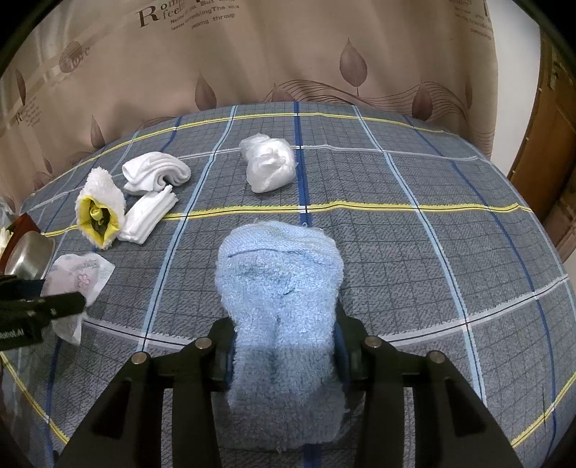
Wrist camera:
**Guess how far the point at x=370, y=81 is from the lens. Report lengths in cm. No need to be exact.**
30

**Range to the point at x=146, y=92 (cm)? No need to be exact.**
28

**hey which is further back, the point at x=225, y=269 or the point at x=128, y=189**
point at x=128, y=189

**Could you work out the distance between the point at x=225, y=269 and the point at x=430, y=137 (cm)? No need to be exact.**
37

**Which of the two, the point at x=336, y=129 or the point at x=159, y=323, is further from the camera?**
point at x=336, y=129

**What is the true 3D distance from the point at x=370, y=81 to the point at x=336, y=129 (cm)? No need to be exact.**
16

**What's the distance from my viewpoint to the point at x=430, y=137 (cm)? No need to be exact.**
28

